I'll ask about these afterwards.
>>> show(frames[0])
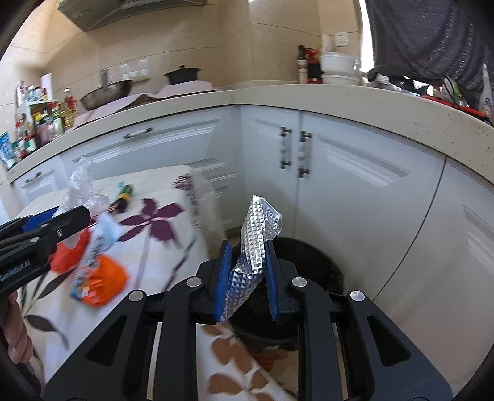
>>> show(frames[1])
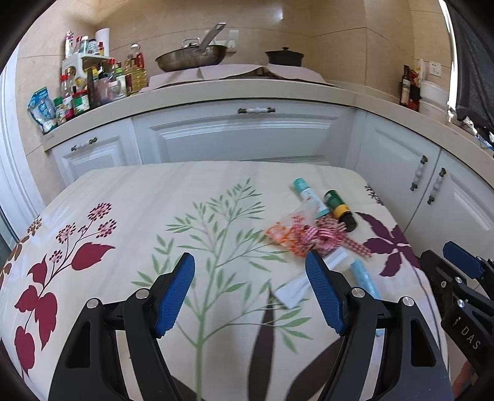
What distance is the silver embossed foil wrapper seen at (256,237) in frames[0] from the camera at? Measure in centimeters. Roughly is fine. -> roughly 12 cm
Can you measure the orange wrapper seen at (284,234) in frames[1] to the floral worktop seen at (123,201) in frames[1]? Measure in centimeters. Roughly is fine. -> roughly 29 cm
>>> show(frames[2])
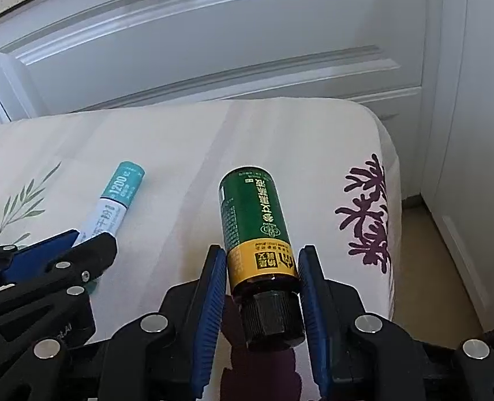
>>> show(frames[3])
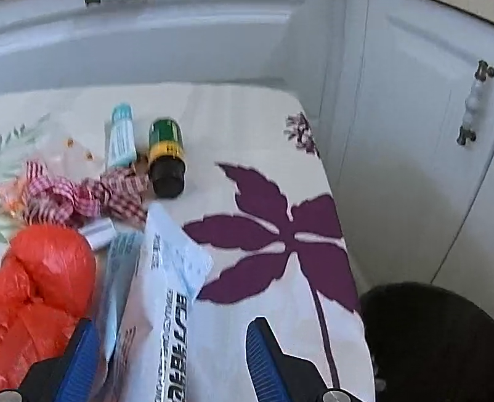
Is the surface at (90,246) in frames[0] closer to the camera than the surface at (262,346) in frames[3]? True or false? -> false
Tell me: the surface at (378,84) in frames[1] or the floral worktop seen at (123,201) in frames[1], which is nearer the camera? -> the floral worktop seen at (123,201) in frames[1]
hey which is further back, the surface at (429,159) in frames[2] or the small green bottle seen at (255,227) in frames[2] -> the surface at (429,159) in frames[2]
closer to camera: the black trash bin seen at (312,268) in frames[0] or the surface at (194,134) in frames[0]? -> the black trash bin seen at (312,268) in frames[0]
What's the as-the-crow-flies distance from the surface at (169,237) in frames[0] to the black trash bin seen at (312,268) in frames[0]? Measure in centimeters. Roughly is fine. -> roughly 34 cm
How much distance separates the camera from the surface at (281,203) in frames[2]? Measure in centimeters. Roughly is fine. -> roughly 19 cm
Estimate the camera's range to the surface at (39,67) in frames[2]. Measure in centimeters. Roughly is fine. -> roughly 49 cm
